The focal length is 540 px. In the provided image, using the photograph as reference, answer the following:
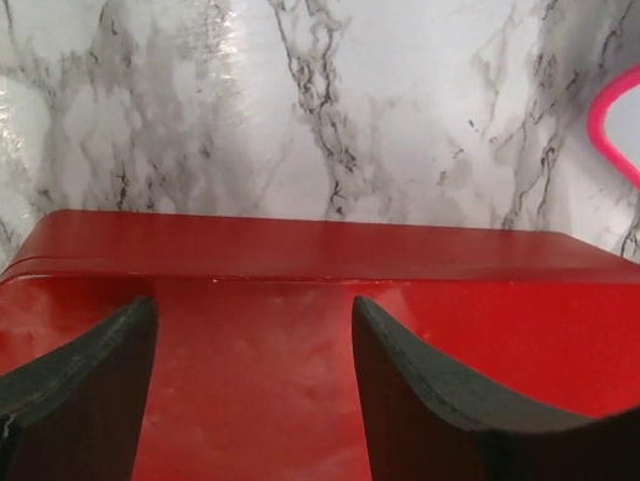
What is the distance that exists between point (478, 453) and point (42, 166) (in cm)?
18.1

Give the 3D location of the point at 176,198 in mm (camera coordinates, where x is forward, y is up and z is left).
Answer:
(207, 16, 57)

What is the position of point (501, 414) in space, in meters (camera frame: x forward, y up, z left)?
(0.072, -0.023, -0.024)

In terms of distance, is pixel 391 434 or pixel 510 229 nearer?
pixel 391 434

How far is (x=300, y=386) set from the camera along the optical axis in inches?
6.73

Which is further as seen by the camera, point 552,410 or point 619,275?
point 619,275

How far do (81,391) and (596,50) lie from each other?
24.8cm

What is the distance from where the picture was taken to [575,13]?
23.4 centimetres

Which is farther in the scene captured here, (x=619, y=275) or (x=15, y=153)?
(x=619, y=275)

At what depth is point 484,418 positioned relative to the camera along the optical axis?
7.0 centimetres

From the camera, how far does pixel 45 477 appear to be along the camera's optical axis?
7.2cm

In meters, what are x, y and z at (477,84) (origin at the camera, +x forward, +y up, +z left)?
(0.230, 0.065, -0.065)

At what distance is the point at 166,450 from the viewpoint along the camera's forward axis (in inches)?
6.42

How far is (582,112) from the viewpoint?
0.819 ft

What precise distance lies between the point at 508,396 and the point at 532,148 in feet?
0.617

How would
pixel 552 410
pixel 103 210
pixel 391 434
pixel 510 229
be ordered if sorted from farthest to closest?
pixel 510 229, pixel 103 210, pixel 391 434, pixel 552 410

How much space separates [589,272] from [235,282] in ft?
0.435

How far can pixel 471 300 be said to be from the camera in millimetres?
180

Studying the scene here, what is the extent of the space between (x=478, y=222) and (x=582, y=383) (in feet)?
0.263

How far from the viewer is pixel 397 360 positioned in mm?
99

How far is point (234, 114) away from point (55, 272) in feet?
0.310

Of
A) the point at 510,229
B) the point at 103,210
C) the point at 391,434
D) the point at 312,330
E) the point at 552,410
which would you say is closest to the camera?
the point at 552,410

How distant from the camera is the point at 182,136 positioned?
7.87 inches
